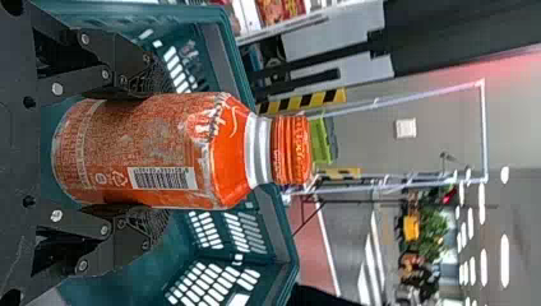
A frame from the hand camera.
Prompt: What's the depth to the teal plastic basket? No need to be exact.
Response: 53 cm

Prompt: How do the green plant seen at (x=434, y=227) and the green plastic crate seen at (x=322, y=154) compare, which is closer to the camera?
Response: the green plastic crate

